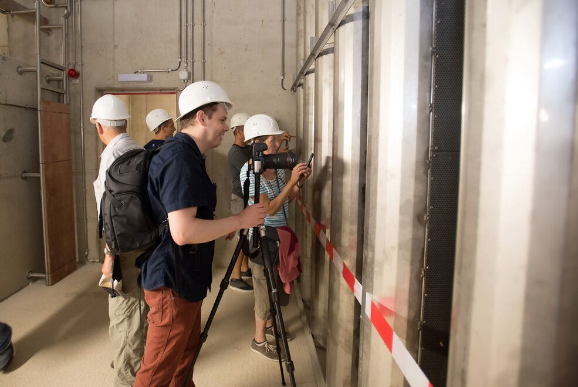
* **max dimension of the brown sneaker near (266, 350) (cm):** 27
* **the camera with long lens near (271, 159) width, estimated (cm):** 14
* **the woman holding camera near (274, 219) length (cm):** 169
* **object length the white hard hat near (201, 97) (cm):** 24
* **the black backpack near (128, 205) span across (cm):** 33
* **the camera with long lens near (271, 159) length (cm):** 26
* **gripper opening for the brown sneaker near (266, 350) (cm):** 10
